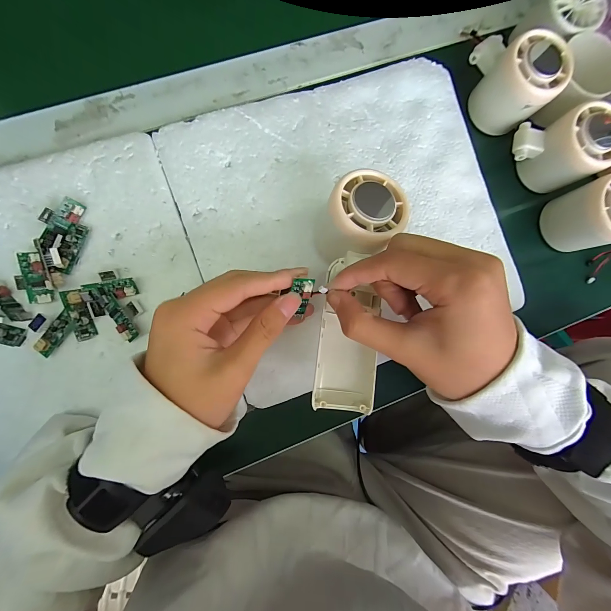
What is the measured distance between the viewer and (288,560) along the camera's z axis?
0.26 m

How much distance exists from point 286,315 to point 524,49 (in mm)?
285

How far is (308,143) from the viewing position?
0.25 m

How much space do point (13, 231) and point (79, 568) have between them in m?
0.24

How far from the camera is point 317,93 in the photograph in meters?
0.26

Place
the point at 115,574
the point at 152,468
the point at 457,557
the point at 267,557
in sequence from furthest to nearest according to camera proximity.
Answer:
the point at 457,557 → the point at 267,557 → the point at 115,574 → the point at 152,468

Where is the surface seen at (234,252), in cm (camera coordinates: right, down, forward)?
(-6.0, -4.5, 24.3)

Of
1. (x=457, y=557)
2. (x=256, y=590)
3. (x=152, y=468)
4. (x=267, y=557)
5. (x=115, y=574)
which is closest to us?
(x=152, y=468)

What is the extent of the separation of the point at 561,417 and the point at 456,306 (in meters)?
0.09

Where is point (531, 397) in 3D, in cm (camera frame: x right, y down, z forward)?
(12.7, 5.2, 16.3)

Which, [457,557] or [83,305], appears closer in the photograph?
[83,305]

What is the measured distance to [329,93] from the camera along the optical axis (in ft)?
0.86

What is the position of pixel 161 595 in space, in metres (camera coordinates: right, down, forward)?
(-0.088, 0.178, 0.176)

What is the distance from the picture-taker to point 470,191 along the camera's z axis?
0.893 feet

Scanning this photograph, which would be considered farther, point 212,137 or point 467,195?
point 467,195

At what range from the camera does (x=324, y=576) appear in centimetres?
24.9

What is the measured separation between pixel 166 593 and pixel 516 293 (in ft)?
1.18

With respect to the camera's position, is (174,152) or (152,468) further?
(174,152)

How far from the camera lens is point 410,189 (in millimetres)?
264

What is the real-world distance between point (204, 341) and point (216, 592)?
6.92 inches

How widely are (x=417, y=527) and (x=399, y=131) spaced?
42.2 centimetres

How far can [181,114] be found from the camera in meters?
0.25

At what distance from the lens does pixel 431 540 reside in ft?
1.05
